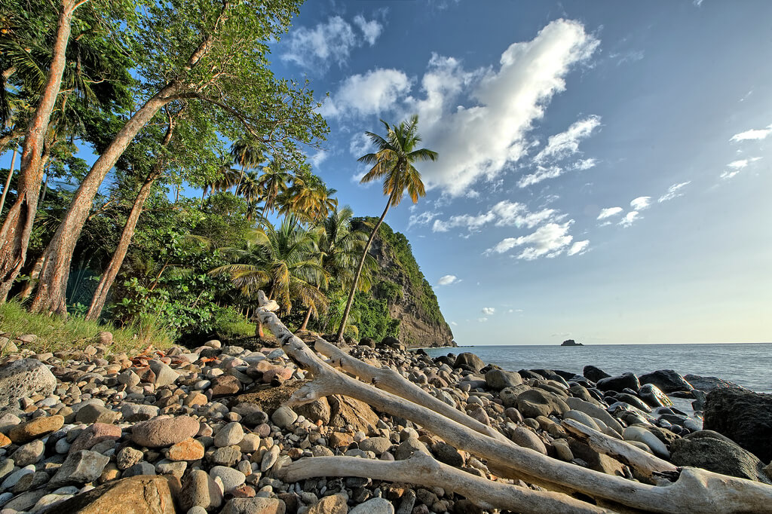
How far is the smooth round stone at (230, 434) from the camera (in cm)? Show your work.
Edges: (214, 436), (243, 435)
Real size ≈ 24.9 cm
Size in the image = √((243 - 214)² + (436 - 435)²) = 29 px
Focal length ≈ 300 px
Distance from the camera = focal length · real size / size in the image = 300 · 24.9 / 29 = 257.6 cm
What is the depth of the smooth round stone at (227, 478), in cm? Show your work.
Edges: (217, 465), (238, 486)
Real size ≈ 21.9 cm
Size in the image = √((238 - 217)² + (486 - 465)²) = 30 px
Distance from the camera = focal length · real size / size in the image = 300 · 21.9 / 30 = 219.0 cm
